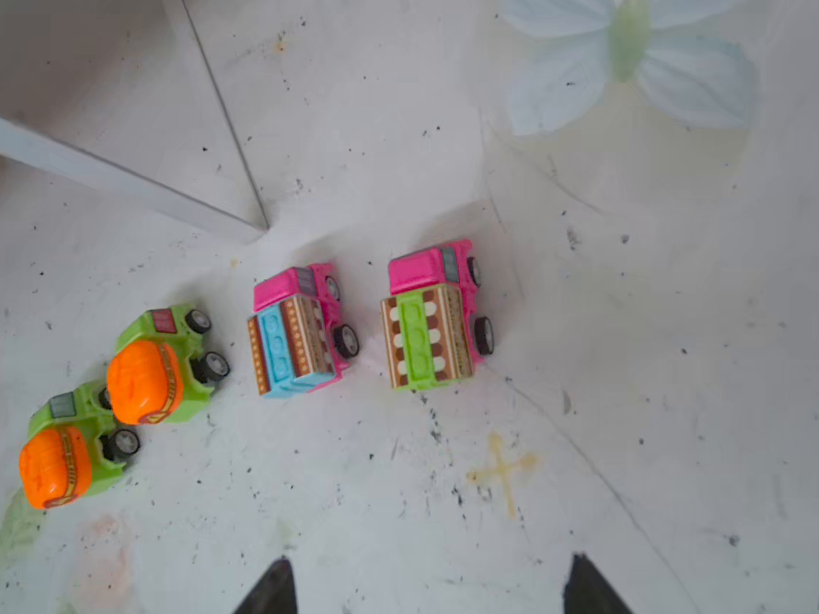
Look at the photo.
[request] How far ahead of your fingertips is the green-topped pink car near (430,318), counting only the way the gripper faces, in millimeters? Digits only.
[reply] 74
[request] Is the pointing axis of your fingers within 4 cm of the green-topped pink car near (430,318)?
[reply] yes
